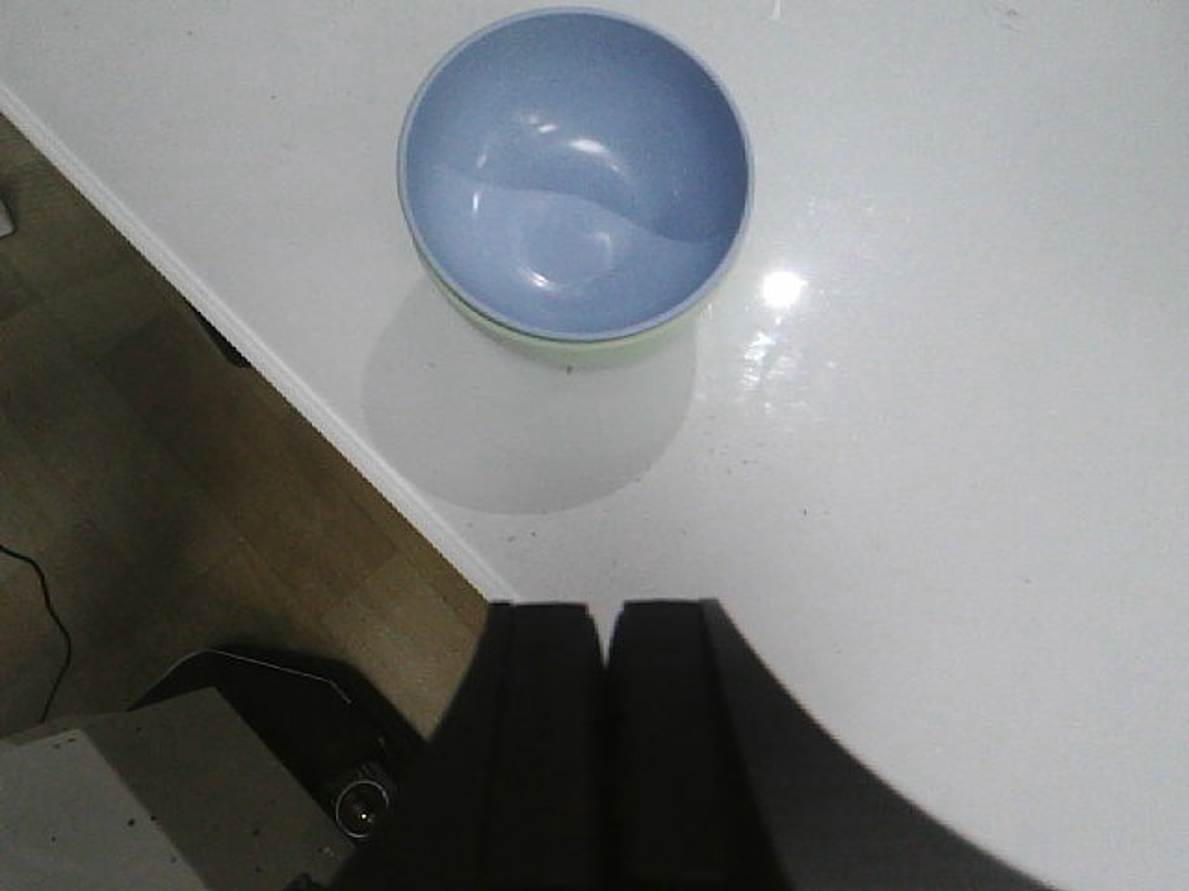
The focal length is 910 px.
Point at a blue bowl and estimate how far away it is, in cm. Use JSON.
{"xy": [576, 171], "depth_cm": 40.8}
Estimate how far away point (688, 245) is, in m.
0.39
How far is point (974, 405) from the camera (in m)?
0.39
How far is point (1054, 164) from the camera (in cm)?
44.1
